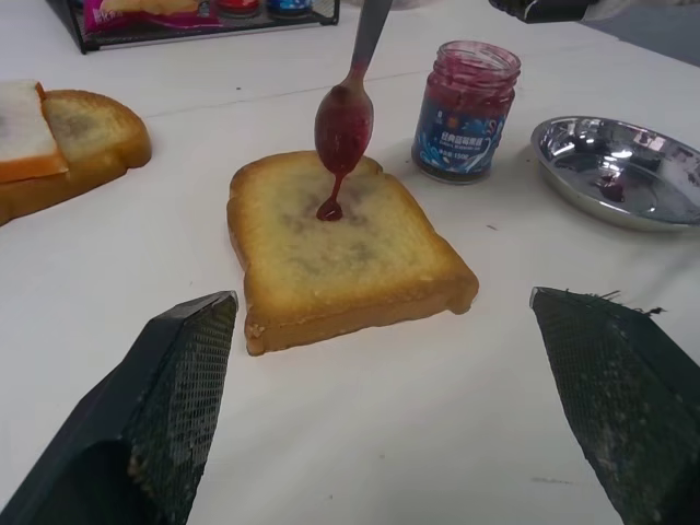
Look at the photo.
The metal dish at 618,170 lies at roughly 34 cm from the camera.
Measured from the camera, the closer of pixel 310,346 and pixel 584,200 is pixel 310,346.
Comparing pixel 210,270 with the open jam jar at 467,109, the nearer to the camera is pixel 210,270.
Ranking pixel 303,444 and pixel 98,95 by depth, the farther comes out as pixel 98,95.
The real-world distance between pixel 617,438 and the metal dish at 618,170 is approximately 33 cm.
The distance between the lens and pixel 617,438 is 7 cm.
